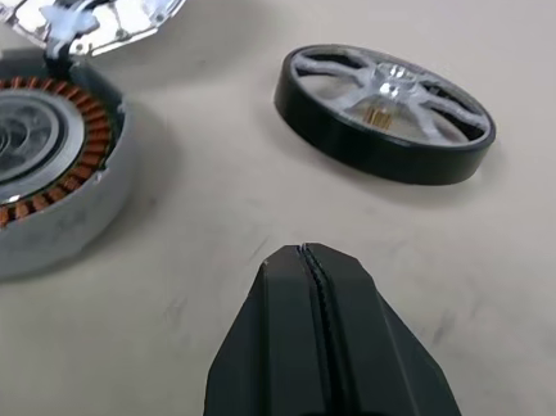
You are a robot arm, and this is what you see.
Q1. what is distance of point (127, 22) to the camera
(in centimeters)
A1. It's 19.3 centimeters away.

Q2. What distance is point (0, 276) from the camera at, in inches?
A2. Roughly 6.4 inches.

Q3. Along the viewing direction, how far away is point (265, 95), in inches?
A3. It's about 8.9 inches away.

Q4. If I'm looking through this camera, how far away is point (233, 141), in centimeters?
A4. Roughly 20.8 centimeters from the viewpoint.

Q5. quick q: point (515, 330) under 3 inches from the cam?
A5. No.

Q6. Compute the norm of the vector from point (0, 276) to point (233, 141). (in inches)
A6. They're about 4.0 inches apart.

